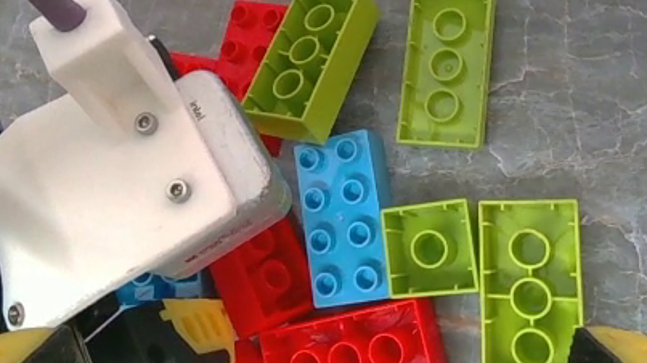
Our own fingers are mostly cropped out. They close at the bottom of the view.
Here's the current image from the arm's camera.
Whether the long lime green plastic brick at <528, 294> is to the gripper's right. Format: JSON
=> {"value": true}
Report the depth value at the long lime green plastic brick at <528, 294>. In mm, please. Format: JSON
=> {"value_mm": 208}
